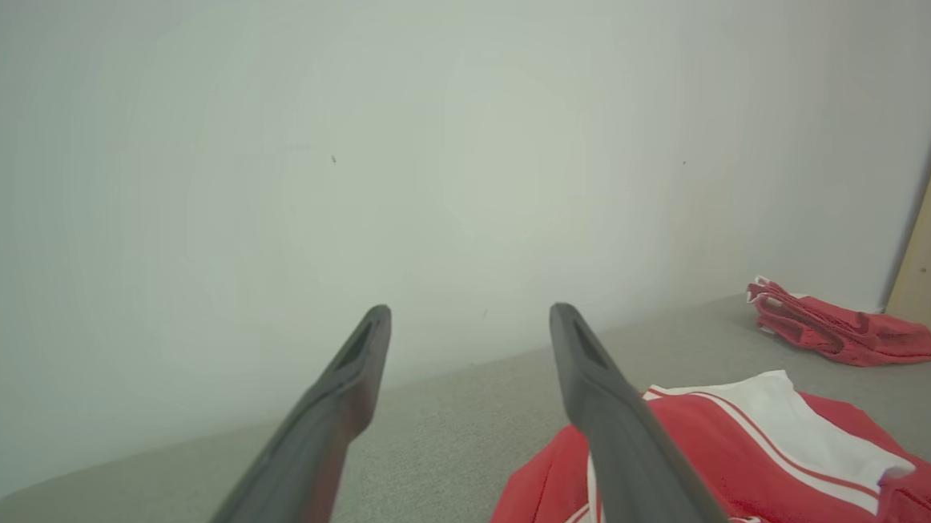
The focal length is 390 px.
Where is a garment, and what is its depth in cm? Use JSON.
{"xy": [861, 339], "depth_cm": 39.1}
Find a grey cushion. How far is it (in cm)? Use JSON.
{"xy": [106, 521], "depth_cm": 28.4}
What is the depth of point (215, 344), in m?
0.483
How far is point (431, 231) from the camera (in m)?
0.540
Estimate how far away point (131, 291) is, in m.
0.434
